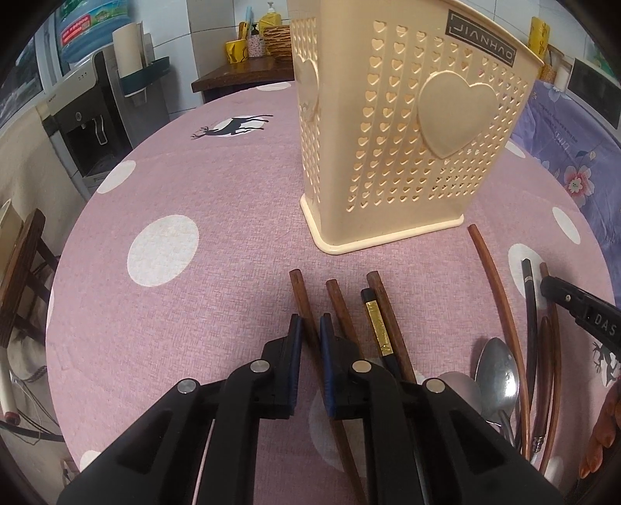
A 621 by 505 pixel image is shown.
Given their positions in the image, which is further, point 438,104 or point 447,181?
point 447,181

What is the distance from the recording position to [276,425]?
99 millimetres

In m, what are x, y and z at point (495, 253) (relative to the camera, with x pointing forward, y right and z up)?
(0.157, 0.156, 0.006)

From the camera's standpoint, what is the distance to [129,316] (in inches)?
5.06

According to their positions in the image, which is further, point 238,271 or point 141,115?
point 141,115

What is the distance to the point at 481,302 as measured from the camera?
135mm

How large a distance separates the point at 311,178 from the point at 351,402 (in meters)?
0.123

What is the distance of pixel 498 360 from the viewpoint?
99 mm

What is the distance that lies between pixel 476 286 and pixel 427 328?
2.19 inches

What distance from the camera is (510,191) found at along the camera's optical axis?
208 millimetres

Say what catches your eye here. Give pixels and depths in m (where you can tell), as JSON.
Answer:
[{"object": "cream perforated utensil holder", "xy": [408, 128], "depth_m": 0.087}, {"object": "gold band", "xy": [377, 326]}, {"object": "wooden stool", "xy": [23, 272]}, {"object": "water dispenser", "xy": [89, 128]}]

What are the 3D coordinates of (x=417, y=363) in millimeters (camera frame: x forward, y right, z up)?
(116, 60, -58)

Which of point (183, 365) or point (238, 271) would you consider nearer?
point (183, 365)

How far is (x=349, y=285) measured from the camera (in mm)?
144

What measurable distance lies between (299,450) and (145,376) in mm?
100

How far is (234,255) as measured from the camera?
6.16 inches

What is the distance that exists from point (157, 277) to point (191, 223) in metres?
0.053

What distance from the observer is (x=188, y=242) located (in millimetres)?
163
